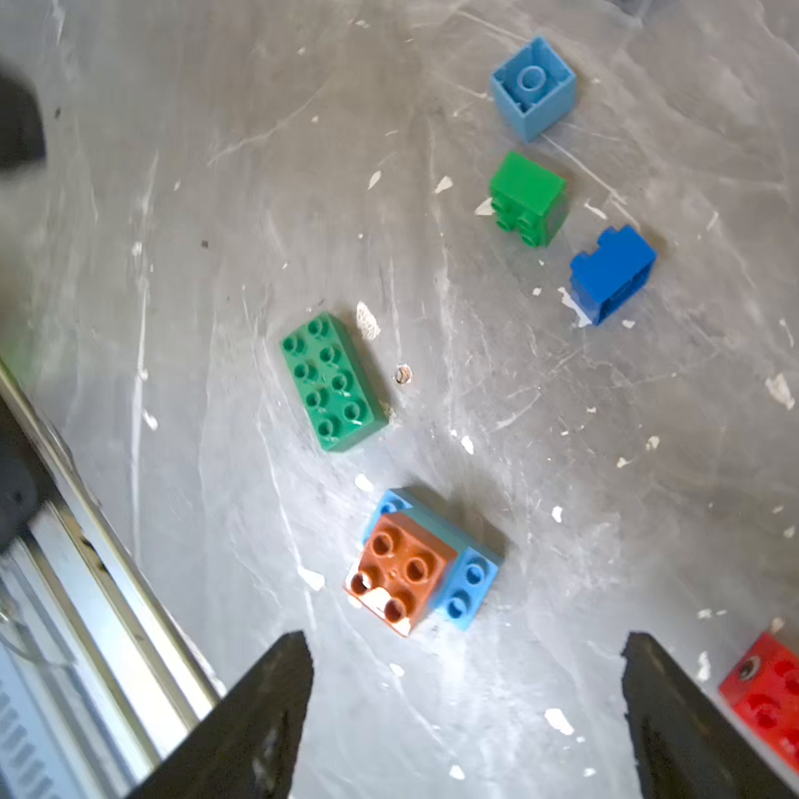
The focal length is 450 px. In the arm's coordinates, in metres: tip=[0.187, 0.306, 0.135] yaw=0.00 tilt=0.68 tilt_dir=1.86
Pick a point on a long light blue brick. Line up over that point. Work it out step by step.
Long light blue brick: pixel (467, 581)
Spot straight below the gripper: (519, 565)
Gap right in the picture ≈ -0.021 m
Gap up in the picture ≈ -0.005 m
Picture right, in the arm's axes = (cos(yaw), sin(yaw)) = (cos(0.00), sin(0.00)) = (1.000, 0.000)
Picture up, in the arm's axes = (-sin(yaw), cos(yaw)) = (0.000, 1.000)
Move = gap right · picture right + gap up · picture up = -0.021 · (1.000, 0.000) + (-0.005) · (0.000, 1.000) = (-0.021, -0.005) m
Target = tip + move = (0.187, 0.306) + (-0.021, -0.005) = (0.166, 0.301) m
Length of the move = √((-0.021)² + (-0.005)²) = 0.022 m
Lined up already (within 0.02 m)? 0.022 ≥ 0.02, so no
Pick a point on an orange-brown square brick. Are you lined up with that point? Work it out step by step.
Orange-brown square brick: pixel (403, 568)
Spot straight below the gripper: (519, 565)
Gap right in the picture ≈ -0.043 m
Gap up in the picture ≈ 0.003 m
Picture right, in the arm's axes = (cos(yaw), sin(yaw)) = (cos(0.00), sin(0.00)) = (1.000, 0.000)
Picture up, in the arm's axes = (-sin(yaw), cos(yaw)) = (0.000, 1.000)
Move = gap right · picture right + gap up · picture up = -0.043 · (1.000, 0.000) + 0.003 · (0.000, 1.000) = (-0.043, 0.003) m
Target = tip + move = (0.187, 0.306) + (-0.043, 0.003) = (0.144, 0.309) m
Length of the move = √((-0.043)² + 0.003²) = 0.043 m
Lined up (within 0.02 m)? 0.043 ≥ 0.02, so no
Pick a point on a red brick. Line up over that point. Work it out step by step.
Red brick: pixel (790, 702)
Spot straight below the gripper: (519, 565)
Gap right in the picture ≈ 0.104 m
Gap up in the picture ≈ -0.042 m
Picture right, in the arm's axes = (cos(yaw), sin(yaw)) = (cos(0.00), sin(0.00)) = (1.000, 0.000)
Picture up, in the arm's axes = (-sin(yaw), cos(yaw)) = (0.000, 1.000)
Move = gap right · picture right + gap up · picture up = 0.104 · (1.000, 0.000) + (-0.042) · (0.000, 1.000) = (0.104, -0.042) m
Target = tip + move = (0.187, 0.306) + (0.104, -0.042) = (0.291, 0.264) m
Length of the move = √(0.104² + (-0.042)²) = 0.112 m
Lined up already (within 0.02 m)? 0.112 ≥ 0.02, so no
